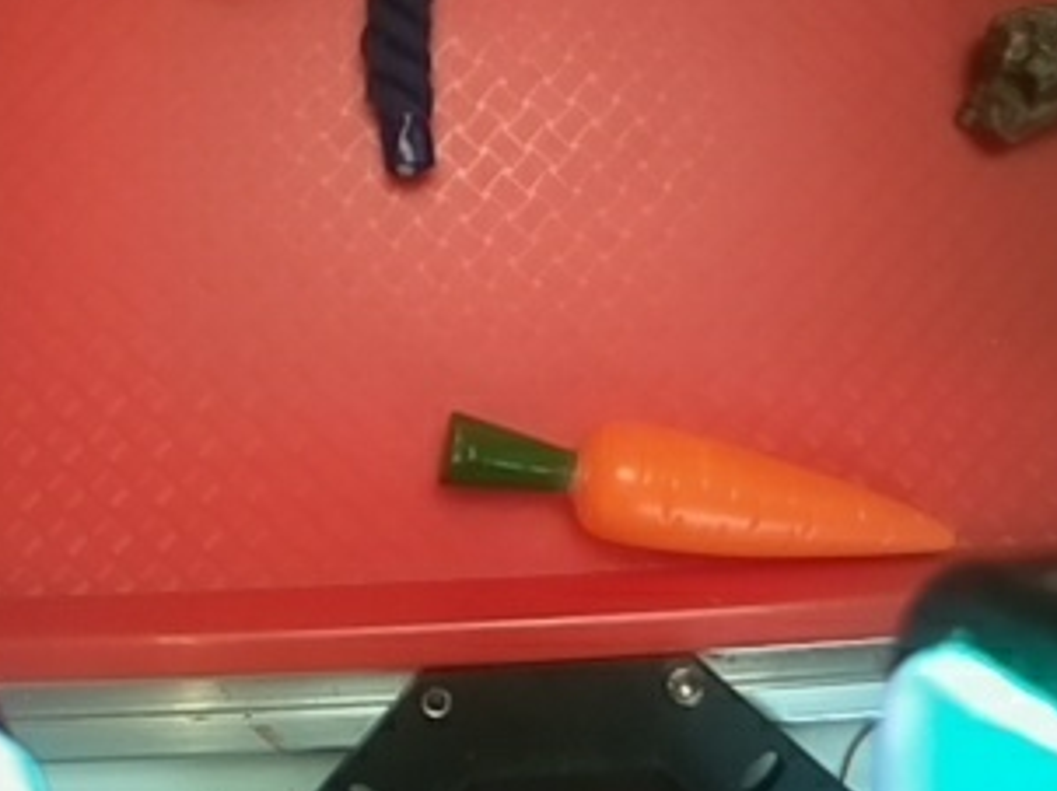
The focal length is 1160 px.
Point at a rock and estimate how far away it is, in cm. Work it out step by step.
Pixel: (1034, 75)
Edge pixels: (1032, 5), (1032, 138)
Size in pixels = 138 - 5 = 133 px
True size ≈ 3.5 cm
Distance = focal length · true size / size in pixels = 1160 · 3.5 / 133 = 30.5 cm
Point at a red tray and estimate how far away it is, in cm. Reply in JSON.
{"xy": [467, 558], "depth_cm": 29.1}
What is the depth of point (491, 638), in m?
0.271
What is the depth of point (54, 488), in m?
0.291
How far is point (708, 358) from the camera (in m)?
0.297
